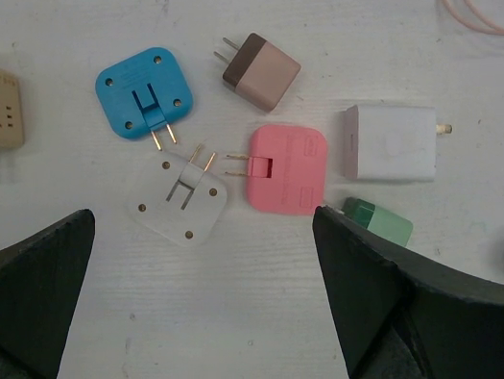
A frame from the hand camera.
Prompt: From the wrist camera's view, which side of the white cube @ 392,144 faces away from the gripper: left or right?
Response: right

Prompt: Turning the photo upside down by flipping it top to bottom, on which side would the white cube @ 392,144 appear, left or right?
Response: right

